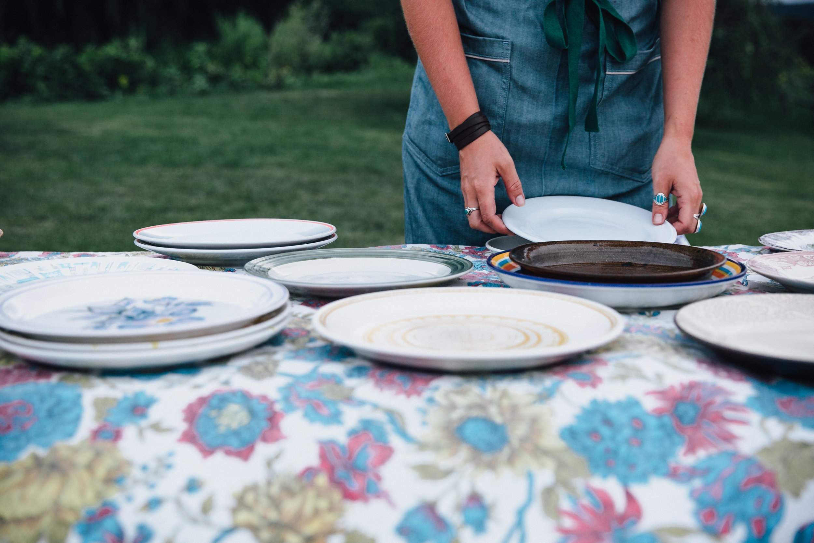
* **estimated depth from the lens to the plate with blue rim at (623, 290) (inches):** 36.7
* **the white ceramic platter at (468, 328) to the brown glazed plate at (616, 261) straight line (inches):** 10.4
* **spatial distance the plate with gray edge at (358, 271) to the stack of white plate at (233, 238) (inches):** 10.2
